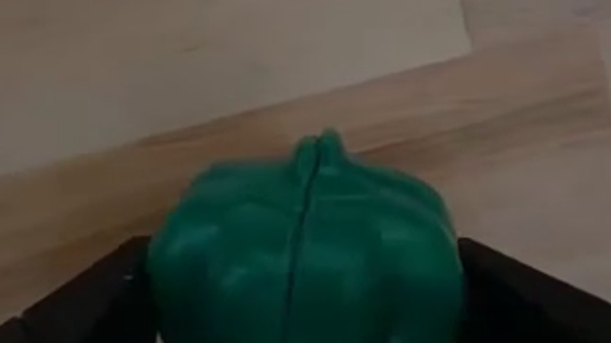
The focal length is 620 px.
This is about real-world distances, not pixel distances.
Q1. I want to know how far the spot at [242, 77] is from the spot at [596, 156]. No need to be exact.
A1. Close to 75 mm.

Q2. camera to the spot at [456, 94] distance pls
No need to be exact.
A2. That's 127 mm.

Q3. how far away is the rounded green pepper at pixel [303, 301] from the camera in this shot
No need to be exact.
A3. The depth is 81 mm.

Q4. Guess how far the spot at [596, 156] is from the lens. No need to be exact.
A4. About 133 mm.

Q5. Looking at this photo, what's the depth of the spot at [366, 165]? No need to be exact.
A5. The spot at [366, 165] sits about 98 mm away.

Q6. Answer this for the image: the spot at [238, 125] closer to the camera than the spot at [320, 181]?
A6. No

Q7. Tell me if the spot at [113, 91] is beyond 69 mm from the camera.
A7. Yes

